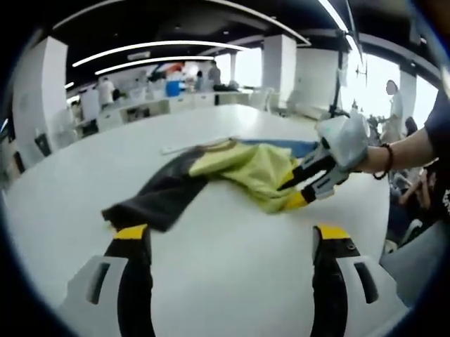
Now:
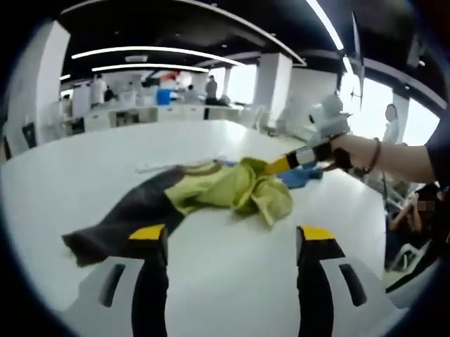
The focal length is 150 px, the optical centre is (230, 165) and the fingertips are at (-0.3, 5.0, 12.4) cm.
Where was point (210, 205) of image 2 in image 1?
[229, 176]
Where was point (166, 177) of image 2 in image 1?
[189, 156]
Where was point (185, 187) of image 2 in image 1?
[206, 162]
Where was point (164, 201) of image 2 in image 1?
[189, 175]
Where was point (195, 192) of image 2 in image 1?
[215, 167]
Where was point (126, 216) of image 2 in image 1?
[160, 187]
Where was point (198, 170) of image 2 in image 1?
[216, 147]
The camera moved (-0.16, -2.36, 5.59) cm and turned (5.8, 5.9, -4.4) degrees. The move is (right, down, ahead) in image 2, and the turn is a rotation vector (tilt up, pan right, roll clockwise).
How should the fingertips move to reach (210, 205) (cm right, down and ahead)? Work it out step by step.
Match in image 1: (229, 176)
Lens distortion: too large to triangulate
Depth by eye: about 27.8 cm
Right of the camera: about -3.8 cm
Down from the camera: about 7.7 cm
Offset = (right, down, depth) - fingertips = (-3.8, 7.7, 27.8) - (-0.3, 5.0, 12.4) = (-3.5, 2.7, 15.4) cm
Would the fingertips close on that exact spot? no
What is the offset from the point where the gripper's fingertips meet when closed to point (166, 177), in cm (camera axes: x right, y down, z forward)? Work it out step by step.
Match in image 1: (189, 156)
Lens distortion: too large to triangulate
Depth by eye: about 32.0 cm
Right of the camera: about -14.5 cm
Down from the camera: about 3.0 cm
Offset = (right, down, depth) - fingertips = (-14.5, 3.0, 32.0) - (-0.3, 5.0, 12.4) = (-14.2, -2.0, 19.6) cm
Would the fingertips close on that exact spot? no
